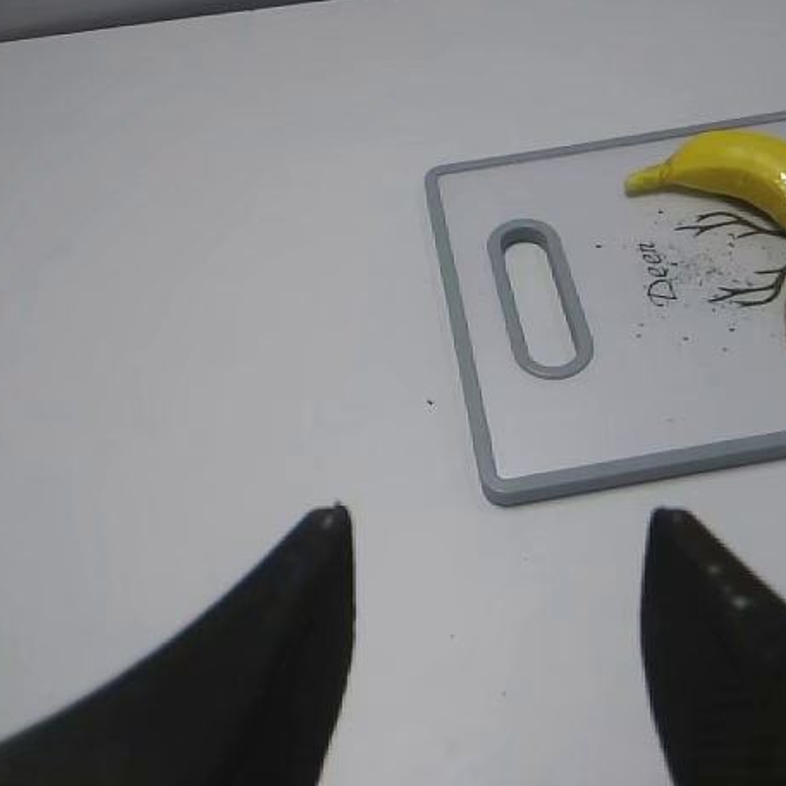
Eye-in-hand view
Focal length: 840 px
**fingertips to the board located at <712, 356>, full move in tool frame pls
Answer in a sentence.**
The TCP reaches the board located at <712, 356> after a tool-frame translation of 108 mm right, 76 mm down and 284 mm forward.

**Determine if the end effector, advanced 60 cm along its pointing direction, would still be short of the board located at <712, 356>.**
Nope.

